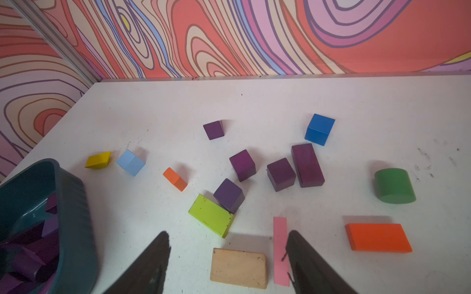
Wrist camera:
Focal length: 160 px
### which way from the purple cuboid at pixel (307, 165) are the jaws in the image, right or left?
Left.

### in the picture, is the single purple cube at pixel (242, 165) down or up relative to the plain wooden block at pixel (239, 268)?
Up.

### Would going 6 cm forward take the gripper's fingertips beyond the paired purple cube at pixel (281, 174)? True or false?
False.

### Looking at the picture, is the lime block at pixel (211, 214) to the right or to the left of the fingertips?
Left.

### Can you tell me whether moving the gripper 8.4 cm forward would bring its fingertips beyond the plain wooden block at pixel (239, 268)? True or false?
True.

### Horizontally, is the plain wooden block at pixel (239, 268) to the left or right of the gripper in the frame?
Right.

